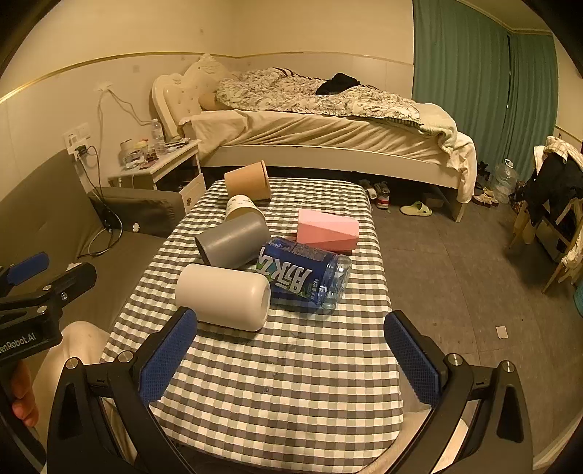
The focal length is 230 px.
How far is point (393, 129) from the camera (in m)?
1.06
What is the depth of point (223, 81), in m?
1.36
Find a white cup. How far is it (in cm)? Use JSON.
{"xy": [222, 295], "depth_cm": 23.1}
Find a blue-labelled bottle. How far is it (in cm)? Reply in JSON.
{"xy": [302, 275], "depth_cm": 25.9}
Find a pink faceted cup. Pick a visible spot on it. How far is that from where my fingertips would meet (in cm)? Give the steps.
Where the fingertips would meet: pixel (293, 306), depth ≈ 12.9 cm
Pink faceted cup: pixel (328, 230), depth ≈ 33.3 cm
Ahead = object depth - fingertip depth = 33.3 - 12.9 = 20.4 cm
Right of the fingertips ≈ 5.4 cm
Down from the fingertips ≈ -5.8 cm
Total distance = sqrt(ahead^2 + right^2 + down^2) = sqrt(20.4^2 + 5.4^2 + (-5.8)^2) = 21.9 cm
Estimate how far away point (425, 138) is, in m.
1.03
